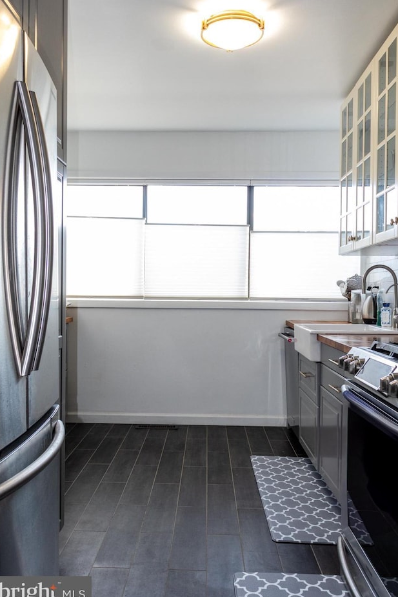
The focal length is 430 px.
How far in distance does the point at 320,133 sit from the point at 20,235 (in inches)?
131

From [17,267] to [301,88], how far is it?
8.68 feet

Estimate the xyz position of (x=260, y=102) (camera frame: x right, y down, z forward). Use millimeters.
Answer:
(466, -1474, 3242)

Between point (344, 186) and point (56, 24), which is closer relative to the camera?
point (56, 24)

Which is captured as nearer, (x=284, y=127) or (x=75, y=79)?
(x=75, y=79)

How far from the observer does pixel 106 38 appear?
247 cm

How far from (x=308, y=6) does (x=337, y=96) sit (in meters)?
1.10

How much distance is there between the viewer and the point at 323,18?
2.25m

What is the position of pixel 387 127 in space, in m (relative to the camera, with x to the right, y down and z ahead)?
(1.02, -0.93, 2.34)

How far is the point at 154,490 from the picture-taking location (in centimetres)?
250

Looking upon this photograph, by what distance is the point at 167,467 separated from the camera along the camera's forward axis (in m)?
2.83

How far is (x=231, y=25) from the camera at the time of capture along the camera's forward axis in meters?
2.21

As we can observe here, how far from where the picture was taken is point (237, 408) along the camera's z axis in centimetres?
384

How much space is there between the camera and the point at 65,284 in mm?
1904

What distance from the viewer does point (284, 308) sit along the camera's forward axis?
3827mm

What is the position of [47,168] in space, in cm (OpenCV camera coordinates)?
(-44, -38, 125)

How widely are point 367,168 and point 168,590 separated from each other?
244cm

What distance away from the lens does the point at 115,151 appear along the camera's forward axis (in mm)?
3887

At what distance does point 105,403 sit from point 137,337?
0.66 meters

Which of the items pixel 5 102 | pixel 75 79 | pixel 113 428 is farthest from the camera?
pixel 113 428

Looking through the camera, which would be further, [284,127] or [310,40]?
[284,127]

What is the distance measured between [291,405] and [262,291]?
104 centimetres

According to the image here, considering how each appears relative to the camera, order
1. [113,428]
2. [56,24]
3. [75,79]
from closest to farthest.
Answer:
[56,24] → [75,79] → [113,428]
